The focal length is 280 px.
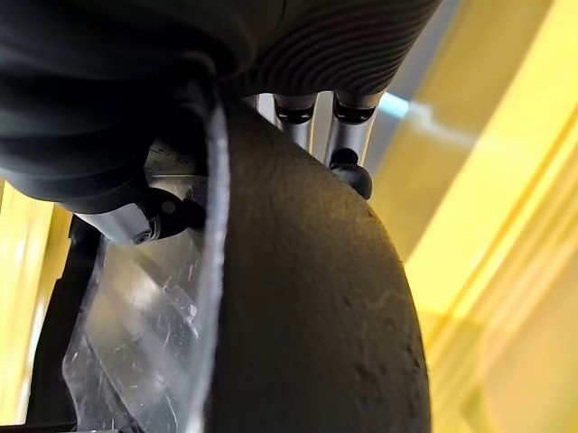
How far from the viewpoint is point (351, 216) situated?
62 millimetres

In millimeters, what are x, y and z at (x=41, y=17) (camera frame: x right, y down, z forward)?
(-33, -30, 39)

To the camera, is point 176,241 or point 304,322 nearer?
point 304,322

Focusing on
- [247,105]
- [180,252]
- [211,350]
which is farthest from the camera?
[180,252]

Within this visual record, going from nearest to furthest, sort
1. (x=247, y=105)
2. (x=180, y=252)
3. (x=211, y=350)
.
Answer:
(x=211, y=350) → (x=247, y=105) → (x=180, y=252)

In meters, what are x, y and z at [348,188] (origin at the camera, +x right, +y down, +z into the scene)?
(0.017, -0.010, 0.066)

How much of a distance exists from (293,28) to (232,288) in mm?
56

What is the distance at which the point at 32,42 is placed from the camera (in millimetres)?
41

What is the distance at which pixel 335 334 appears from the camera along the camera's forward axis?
4.8cm

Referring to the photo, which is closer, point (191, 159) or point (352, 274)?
point (352, 274)

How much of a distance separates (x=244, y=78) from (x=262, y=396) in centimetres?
6.8

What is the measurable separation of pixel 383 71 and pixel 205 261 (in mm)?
73

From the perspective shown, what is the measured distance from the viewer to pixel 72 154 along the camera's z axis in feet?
0.200

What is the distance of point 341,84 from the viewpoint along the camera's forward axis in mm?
81

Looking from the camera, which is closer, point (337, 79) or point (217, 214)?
point (217, 214)

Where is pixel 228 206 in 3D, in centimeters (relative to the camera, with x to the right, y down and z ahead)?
(-0.8, -0.4, 4.8)

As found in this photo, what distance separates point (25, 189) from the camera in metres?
0.069

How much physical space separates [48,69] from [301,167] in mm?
46

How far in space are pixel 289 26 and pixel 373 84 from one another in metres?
0.036

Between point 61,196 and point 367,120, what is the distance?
103 mm

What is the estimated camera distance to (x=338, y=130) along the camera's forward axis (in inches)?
4.60

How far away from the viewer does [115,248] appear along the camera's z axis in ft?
0.619

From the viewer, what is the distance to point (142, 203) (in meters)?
0.090
